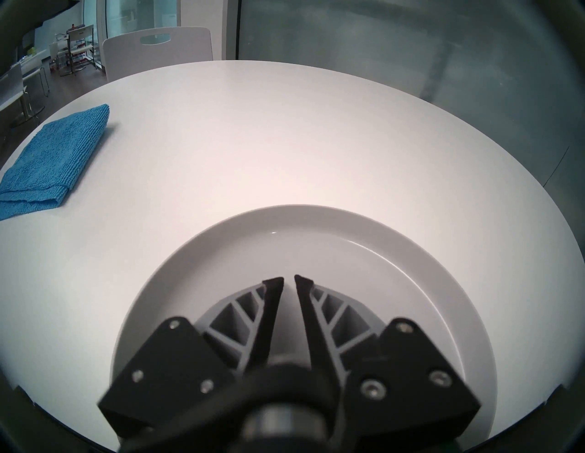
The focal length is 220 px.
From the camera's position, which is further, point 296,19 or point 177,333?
point 296,19

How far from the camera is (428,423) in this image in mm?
37

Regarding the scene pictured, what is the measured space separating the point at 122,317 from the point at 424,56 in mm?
874

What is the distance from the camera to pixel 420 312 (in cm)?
12.9

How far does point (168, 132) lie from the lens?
24.4cm

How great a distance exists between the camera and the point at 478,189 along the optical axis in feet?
0.867

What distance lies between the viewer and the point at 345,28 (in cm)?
68.0

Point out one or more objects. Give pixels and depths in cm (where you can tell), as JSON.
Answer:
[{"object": "blue napkin", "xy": [51, 157]}, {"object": "light-grey plate", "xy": [222, 241], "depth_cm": 14.0}]

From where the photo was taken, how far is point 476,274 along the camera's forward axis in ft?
0.538

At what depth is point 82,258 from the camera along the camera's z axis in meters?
0.125

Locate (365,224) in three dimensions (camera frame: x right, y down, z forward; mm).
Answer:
(53, 3, 154)

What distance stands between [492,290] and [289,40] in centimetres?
108.2

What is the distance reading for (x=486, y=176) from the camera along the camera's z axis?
0.298 metres

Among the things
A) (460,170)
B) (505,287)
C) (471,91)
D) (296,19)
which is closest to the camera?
(505,287)

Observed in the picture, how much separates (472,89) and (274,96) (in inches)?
23.39

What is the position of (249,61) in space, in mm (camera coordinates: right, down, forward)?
(-106, -419, 545)

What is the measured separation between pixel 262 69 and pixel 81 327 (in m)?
0.589

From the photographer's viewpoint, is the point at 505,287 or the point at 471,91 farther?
the point at 471,91
